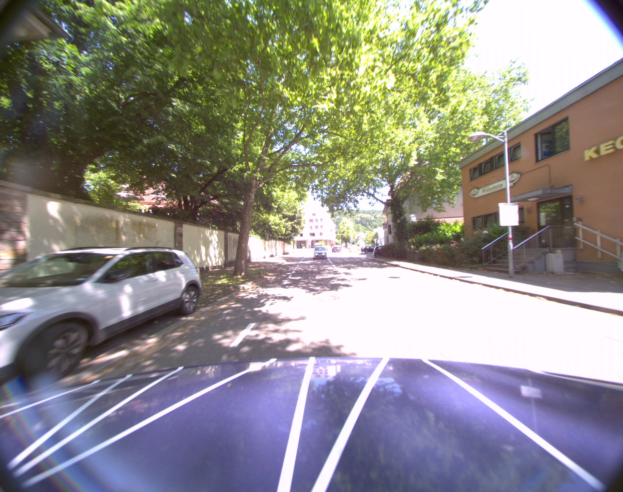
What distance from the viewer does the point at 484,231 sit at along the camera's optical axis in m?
12.5

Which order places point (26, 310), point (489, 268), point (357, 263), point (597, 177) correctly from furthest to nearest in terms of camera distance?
point (357, 263)
point (489, 268)
point (597, 177)
point (26, 310)

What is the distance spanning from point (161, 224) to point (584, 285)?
54.5ft

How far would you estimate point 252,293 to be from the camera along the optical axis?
8.16m

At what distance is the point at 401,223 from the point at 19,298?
71.7ft

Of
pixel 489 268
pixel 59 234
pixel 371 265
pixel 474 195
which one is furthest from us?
pixel 371 265

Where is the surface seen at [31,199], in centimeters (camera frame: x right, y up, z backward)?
(-681, 120, -530)

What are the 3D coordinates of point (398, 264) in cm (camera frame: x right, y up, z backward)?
(705, -133, -1794)

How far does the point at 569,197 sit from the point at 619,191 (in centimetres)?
142

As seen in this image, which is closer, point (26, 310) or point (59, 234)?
point (26, 310)

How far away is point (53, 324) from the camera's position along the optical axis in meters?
2.52

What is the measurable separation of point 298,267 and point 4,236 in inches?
551

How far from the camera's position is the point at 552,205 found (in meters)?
10.0

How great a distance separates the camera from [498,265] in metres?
10.5

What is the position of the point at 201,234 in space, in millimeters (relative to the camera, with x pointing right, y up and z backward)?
(-6561, 834, -12879)

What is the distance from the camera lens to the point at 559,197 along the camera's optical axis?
9.23m

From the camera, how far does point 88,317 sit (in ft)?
9.50

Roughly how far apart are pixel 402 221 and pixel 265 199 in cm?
1293

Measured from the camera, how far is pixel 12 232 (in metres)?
4.99

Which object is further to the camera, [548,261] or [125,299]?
[548,261]

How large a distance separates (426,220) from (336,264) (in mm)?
10939

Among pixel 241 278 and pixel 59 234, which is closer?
pixel 59 234

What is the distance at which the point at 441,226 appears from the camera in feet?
72.3
